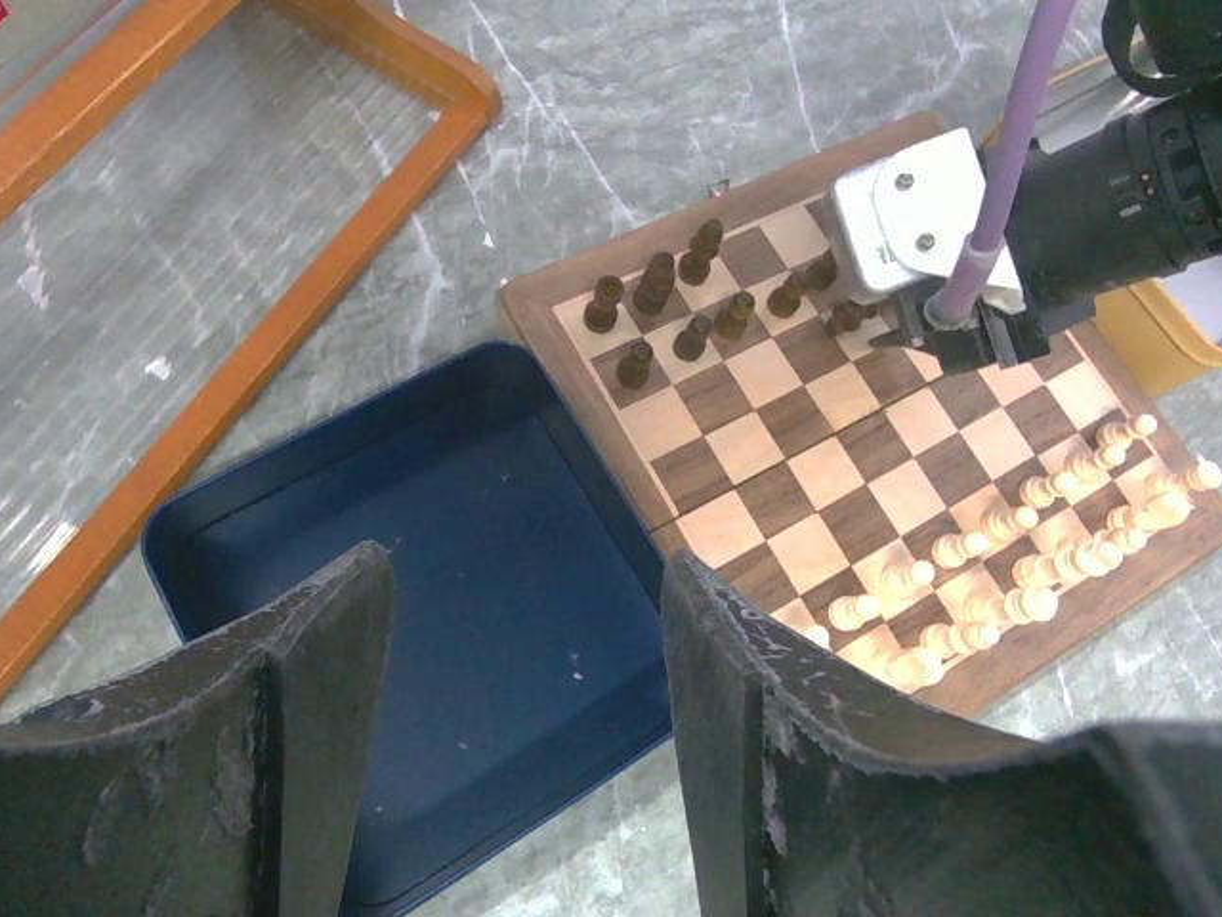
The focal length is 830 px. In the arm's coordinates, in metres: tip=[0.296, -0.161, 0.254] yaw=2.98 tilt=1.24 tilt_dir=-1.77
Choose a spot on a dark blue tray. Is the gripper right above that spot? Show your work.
Dark blue tray: pixel (478, 516)
Spot straight below the gripper: (477, 683)
Error right in the picture ≈ -0.004 m
Error up in the picture ≈ 0.078 m
Picture right, in the arm's axes = (cos(yaw), sin(yaw)) = (cos(2.98), sin(2.98)) = (-0.987, 0.161)
Picture up, in the arm's axes = (-sin(yaw), cos(yaw)) = (-0.161, -0.987)
Move = error right × picture right + error up × picture up = -0.004 × (-0.987, 0.161) + 0.078 × (-0.161, -0.987) = (-0.009, -0.078) m
Goal = tip + move = (0.296, -0.161) + (-0.009, -0.078) = (0.287, -0.239) m
Length of the move = √((-0.009)² + (-0.078)²) = 0.079 m
Lined up (within 0.02 m)? 0.079 ≥ 0.02, so no
